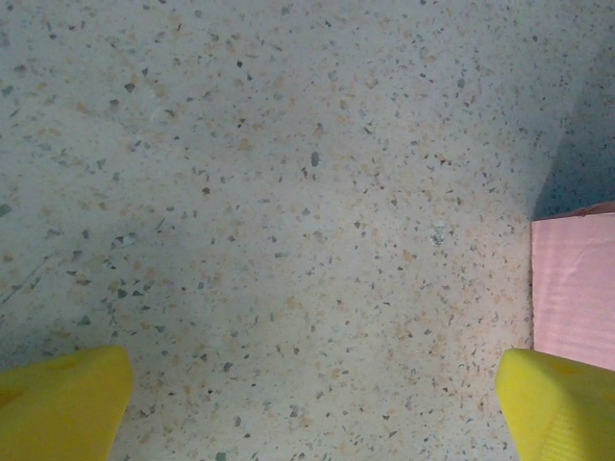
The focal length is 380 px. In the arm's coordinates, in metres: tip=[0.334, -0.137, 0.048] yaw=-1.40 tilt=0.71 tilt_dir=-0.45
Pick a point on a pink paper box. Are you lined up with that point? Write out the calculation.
Pink paper box: pixel (573, 245)
Spot straight below the gripper: (264, 339)
Offset right in the image ~ 0.134 m
Offset up in the image ~ 0.035 m
Image right, in the arm's axes = (cos(yaw), sin(yaw)) = (cos(-1.40), sin(-1.40)) = (0.170, -0.985)
Image up, in the arm's axes = (-sin(yaw), cos(yaw)) = (0.985, 0.170)
Move = offset right * image right + offset up * image up = 0.134 * (0.170, -0.985) + 0.035 * (0.985, 0.170) = (0.057, -0.126) m
Goal = tip + move = (0.334, -0.137) + (0.057, -0.126) = (0.391, -0.263) m
Length of the move = sqrt(0.057**2 + (-0.126)**2) = 0.138 m
Lined up (within 0.02 m)? 0.138 >= 0.02, so no
